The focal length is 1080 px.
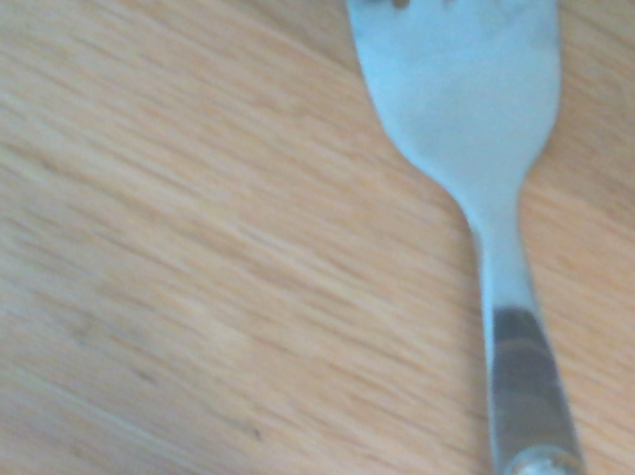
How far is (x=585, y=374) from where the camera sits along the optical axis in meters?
0.144

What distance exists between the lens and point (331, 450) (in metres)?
0.146

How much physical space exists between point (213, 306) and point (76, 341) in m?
0.019

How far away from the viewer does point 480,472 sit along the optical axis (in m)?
0.145

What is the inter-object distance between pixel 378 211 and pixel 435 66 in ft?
0.067

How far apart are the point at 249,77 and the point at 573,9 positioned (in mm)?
44

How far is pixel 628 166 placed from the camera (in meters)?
0.144

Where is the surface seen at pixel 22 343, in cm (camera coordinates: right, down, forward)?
(-4.0, 1.4, 14.9)

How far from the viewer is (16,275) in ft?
0.488

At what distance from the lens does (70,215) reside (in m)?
0.148

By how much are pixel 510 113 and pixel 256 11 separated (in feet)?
0.119

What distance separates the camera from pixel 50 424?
0.149 metres

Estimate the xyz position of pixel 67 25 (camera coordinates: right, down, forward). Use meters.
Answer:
(-0.033, -0.028, 0.148)

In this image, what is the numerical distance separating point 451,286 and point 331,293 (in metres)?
0.016

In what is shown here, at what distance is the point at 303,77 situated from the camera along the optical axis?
14.6cm

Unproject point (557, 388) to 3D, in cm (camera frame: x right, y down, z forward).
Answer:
(3.1, 2.0, 14.0)

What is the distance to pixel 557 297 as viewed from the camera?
0.473 feet

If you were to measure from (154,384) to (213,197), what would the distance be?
27 millimetres
